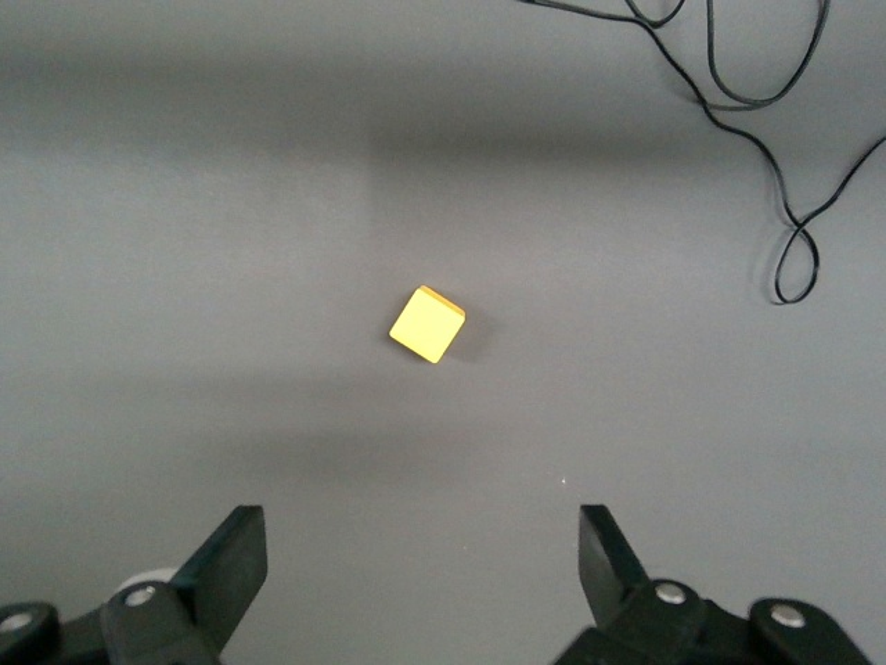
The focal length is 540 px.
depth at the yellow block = 47 centimetres
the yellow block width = 5 centimetres
